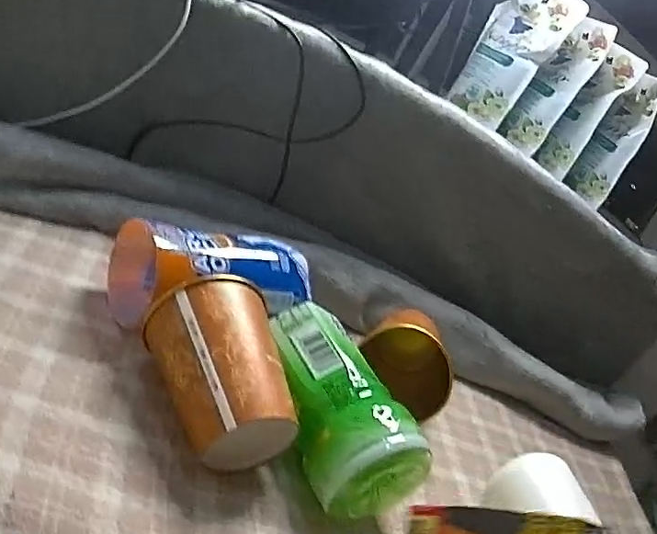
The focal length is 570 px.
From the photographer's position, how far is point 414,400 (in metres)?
0.391

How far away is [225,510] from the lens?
0.250 metres

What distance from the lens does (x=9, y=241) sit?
0.337 meters

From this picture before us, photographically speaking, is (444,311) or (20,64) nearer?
(20,64)

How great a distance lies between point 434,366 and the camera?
384mm

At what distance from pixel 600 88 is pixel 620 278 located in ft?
0.853

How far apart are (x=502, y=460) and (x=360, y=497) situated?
0.714 feet

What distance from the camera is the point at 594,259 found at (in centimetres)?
54.6

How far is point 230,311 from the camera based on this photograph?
0.930ft

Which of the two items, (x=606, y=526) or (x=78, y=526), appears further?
(x=606, y=526)

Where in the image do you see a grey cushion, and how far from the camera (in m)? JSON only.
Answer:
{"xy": [218, 70], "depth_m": 0.410}

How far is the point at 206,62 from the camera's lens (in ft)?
1.330

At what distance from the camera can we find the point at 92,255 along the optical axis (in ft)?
1.218

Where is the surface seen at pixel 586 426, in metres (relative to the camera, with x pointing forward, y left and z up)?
(0.553, -0.286, -0.152)

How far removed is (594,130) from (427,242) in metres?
0.379

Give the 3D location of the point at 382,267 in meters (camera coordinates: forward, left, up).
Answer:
(0.503, -0.048, 0.000)

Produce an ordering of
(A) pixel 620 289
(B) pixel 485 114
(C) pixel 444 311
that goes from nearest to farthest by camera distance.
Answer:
(C) pixel 444 311 → (A) pixel 620 289 → (B) pixel 485 114

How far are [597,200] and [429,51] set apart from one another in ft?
1.093
